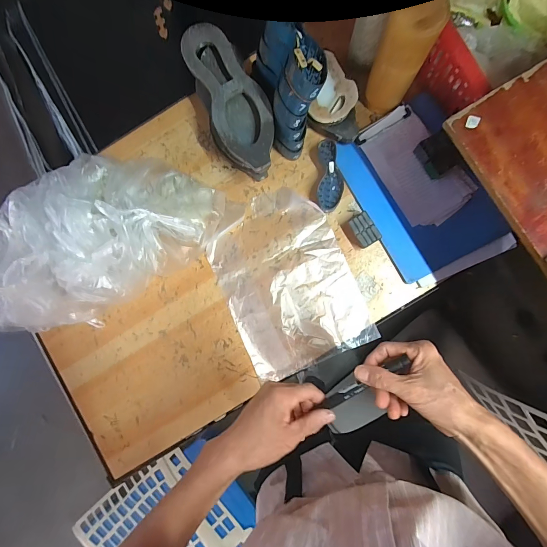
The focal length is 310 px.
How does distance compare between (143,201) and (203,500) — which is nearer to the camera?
(203,500)

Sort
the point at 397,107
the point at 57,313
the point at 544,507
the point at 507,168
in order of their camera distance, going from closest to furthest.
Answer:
the point at 544,507, the point at 507,168, the point at 57,313, the point at 397,107

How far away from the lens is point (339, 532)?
301 millimetres

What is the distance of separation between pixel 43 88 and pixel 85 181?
3.162 ft

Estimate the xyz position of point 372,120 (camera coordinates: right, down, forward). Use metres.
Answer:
(0.201, -0.310, 0.635)

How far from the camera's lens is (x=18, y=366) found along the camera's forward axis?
2.043 m

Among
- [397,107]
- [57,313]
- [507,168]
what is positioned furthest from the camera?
[397,107]

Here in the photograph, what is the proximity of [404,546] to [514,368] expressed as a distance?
1541 millimetres

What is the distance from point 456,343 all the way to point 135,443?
121.4cm

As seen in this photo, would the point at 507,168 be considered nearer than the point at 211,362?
Yes

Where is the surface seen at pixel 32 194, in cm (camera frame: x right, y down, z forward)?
(-41.7, -13.6, 54.1)

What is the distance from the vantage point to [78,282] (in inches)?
20.21

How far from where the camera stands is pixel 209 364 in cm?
63.5

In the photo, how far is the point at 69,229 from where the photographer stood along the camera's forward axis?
0.491m

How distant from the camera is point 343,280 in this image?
62.7 cm

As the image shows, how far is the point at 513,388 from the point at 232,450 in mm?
1629

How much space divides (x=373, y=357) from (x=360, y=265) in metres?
0.273

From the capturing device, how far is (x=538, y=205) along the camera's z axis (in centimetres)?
40.1

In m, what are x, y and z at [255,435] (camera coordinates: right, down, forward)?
(-0.020, 0.182, 0.351)

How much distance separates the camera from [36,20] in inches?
45.05

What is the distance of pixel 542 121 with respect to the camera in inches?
16.14

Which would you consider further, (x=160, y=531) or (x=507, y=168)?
(x=507, y=168)

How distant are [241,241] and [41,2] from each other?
1.221 metres
